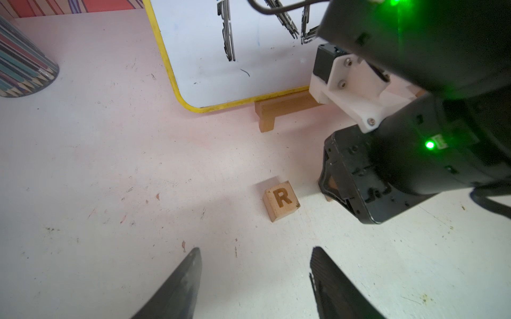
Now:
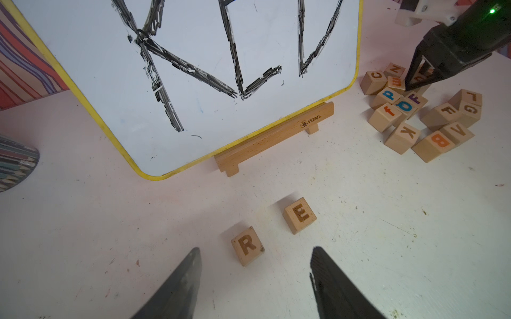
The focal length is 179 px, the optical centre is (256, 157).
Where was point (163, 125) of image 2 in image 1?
[216, 47]
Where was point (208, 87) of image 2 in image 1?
[273, 15]
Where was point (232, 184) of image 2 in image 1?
[264, 140]
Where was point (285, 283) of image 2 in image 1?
[313, 246]
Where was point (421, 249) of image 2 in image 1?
[456, 242]
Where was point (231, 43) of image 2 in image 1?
out of view
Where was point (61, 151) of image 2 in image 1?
[83, 71]
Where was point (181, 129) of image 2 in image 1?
[232, 58]
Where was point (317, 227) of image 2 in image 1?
hidden
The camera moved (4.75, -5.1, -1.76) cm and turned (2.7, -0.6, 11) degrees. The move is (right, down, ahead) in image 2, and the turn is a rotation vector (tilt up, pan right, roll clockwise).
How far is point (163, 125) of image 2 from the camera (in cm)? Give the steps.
Match in image 1: (216, 47)
Lens distortion: small, but non-square pixels can throw off triangulation
Depth by eye ≈ 19.9 cm
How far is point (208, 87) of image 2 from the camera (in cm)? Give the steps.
Match in image 1: (273, 15)
Lens distortion: small, but non-square pixels can throw off triangulation
Depth by eye ≈ 20.2 cm
